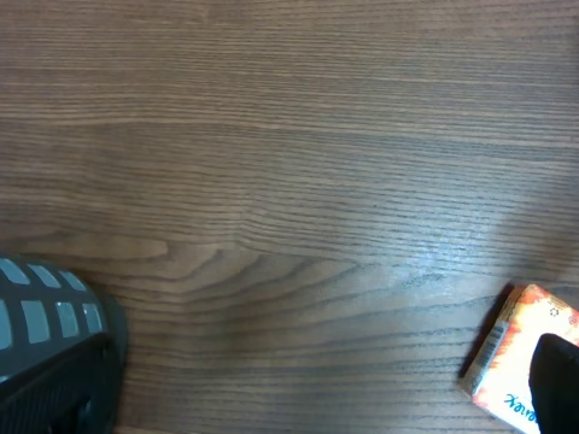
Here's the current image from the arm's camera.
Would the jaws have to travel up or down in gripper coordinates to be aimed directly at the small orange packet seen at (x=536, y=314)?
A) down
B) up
A
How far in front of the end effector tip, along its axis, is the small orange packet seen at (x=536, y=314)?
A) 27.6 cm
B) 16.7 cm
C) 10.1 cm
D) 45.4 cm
C
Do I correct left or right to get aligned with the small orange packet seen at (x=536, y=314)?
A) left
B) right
B
